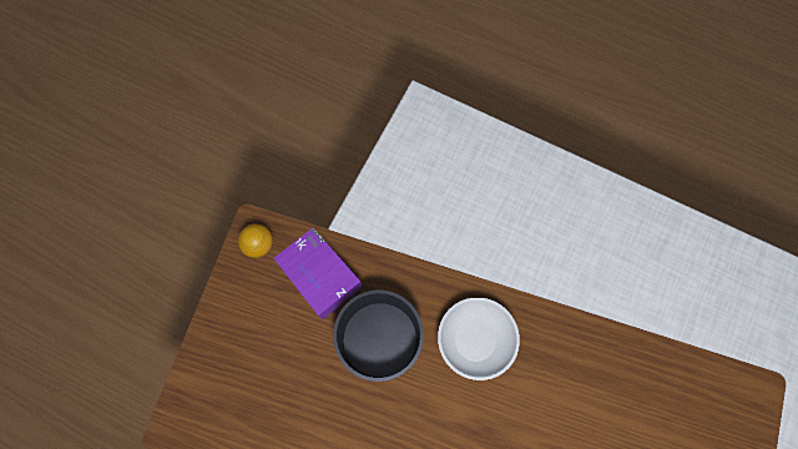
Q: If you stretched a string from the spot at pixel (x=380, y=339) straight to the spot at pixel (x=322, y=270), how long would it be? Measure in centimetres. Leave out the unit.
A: 10.6
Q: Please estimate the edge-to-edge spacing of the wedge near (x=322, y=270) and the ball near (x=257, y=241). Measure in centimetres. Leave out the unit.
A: 1.2
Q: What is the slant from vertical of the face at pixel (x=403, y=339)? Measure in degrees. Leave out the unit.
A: 90
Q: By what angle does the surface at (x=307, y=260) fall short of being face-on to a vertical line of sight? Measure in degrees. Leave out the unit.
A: 21
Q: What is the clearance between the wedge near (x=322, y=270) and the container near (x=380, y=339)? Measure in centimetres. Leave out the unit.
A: 1.4
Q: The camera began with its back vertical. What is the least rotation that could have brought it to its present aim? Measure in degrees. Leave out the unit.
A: 74
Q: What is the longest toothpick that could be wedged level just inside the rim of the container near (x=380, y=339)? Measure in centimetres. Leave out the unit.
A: 8.9
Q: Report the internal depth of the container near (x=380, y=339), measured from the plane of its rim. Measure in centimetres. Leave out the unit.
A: 5.7
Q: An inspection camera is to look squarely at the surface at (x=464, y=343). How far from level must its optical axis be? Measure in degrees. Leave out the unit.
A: 90
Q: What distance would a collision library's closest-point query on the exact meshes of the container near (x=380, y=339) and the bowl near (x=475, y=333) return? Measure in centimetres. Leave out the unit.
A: 1.8
